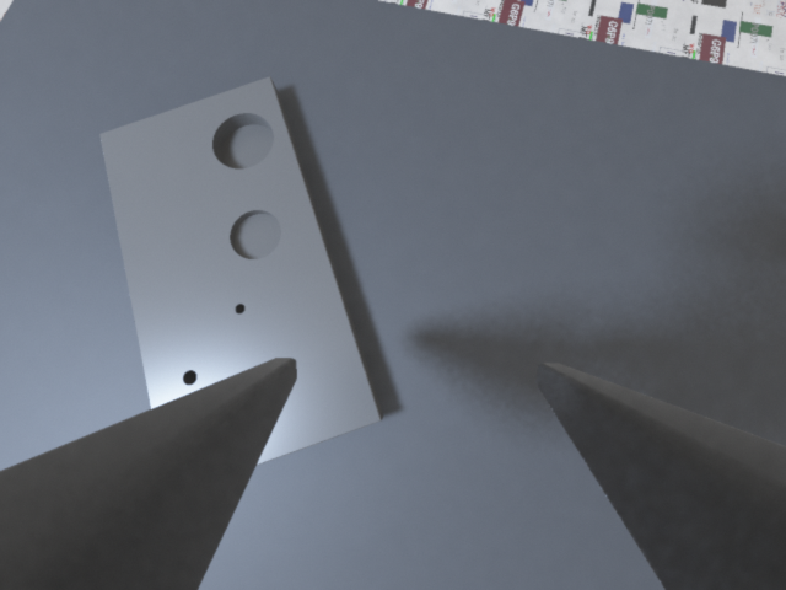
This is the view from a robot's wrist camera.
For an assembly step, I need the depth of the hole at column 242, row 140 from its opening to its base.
Approx. 0.9 centimetres.
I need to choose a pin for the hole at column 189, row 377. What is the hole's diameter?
Approx. 0.7 centimetres.
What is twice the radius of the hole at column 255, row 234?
Approx. 2.7 centimetres.
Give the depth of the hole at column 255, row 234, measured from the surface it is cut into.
Approx. 0.5 centimetres.
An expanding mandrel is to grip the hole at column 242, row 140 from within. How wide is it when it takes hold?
Approx. 3.4 centimetres.
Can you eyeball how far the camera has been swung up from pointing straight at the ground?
Approx. 12°.
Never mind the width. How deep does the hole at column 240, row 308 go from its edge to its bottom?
Approx. 0.7 centimetres.
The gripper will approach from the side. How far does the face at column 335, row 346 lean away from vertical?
Approx. 90°.
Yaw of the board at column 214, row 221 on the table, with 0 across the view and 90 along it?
Approx. 71°.
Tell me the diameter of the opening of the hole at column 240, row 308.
Approx. 0.5 centimetres.
